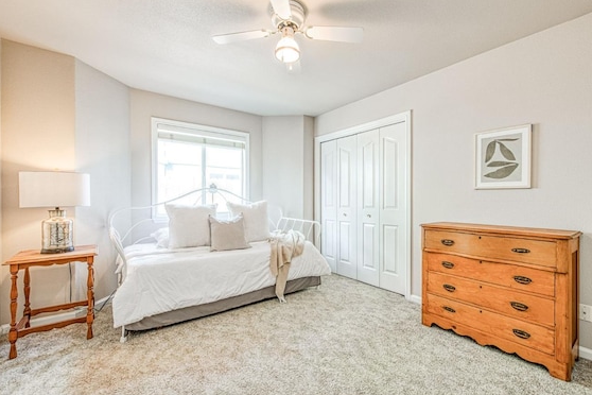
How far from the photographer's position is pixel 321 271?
11.5 feet

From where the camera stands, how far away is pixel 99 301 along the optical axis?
3.18 m

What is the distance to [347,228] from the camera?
4114mm

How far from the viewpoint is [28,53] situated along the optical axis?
8.70 ft

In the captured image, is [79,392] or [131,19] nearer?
[79,392]

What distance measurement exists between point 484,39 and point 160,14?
244 centimetres

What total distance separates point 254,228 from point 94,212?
1.62 m

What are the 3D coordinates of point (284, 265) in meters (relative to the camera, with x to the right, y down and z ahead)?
(-0.11, 0.74, 3.24)

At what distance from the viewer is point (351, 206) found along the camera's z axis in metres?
4.02

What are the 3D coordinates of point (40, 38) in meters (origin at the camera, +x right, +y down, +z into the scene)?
(-2.07, -1.29, 2.51)

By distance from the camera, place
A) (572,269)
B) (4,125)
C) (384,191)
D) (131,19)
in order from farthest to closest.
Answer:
(384,191), (4,125), (131,19), (572,269)

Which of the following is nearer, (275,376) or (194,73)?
(275,376)

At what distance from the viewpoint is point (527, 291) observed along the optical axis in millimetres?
1915

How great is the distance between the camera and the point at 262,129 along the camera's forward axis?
4765 mm

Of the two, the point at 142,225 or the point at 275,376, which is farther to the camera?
the point at 142,225

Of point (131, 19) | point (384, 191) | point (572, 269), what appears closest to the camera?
point (572, 269)

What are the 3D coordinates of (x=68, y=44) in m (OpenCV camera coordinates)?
(-1.90, -1.29, 2.57)

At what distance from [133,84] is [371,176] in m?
3.03

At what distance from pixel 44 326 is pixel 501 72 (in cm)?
411

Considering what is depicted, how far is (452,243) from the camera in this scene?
2342mm

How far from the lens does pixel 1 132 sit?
2.57m

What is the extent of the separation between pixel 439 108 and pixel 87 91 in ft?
11.4

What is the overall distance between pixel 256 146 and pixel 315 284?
91.4 inches
